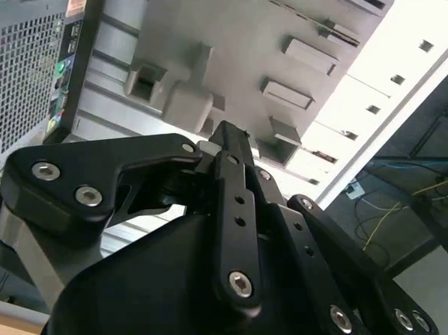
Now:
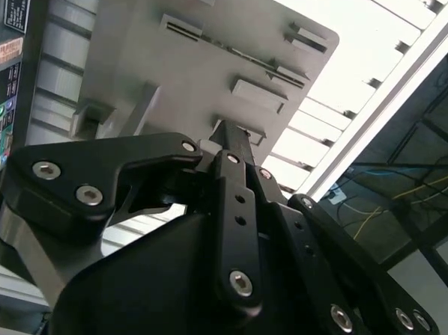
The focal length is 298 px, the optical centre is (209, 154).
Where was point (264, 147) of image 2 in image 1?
[311, 112]
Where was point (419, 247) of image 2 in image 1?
[442, 244]
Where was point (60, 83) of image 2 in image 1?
[116, 45]
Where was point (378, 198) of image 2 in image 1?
[398, 193]
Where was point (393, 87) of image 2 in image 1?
[445, 49]
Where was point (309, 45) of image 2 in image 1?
[366, 1]
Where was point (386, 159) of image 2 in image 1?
[408, 153]
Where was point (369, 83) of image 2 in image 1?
[420, 46]
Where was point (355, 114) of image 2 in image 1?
[403, 79]
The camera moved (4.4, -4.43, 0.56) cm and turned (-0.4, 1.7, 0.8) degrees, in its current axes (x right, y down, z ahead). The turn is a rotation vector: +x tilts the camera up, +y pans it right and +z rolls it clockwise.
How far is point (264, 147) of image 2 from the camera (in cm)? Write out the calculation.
In image 1: (311, 112)
Lens distortion: small
With the camera's turn undone = (311, 112) rotated by (0.4, -1.7, -0.8) degrees = (301, 109)
Shift in y = 109 - 147 = -38 px
Pixels from centre = 109 - 154 = -45 px
Depth = (focal length * move down - pixels from centre * move ahead) / shift = (298 * (-4.43) - (-45) * 0.56) / (-38) = (-1320.14 - (-25.2)) / (-38) = -1294.94 / (-38) = 34.1 cm
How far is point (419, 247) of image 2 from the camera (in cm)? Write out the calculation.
In image 1: (442, 244)
Lens distortion: small
With the camera's turn undone = (442, 244) rotated by (0.4, -1.7, -0.8) degrees = (429, 237)
Shift in x = 429 - 419 = 10 px
Pixels from centre = 429 - 209 = 220 px
Depth = (focal length * move right - pixels from centre * move ahead) / shift = (298 * 4.4 - 220 * 0.56) / 10 = (1311.2 - 123.2) / 10 = 1188 / 10 = 118.8 cm
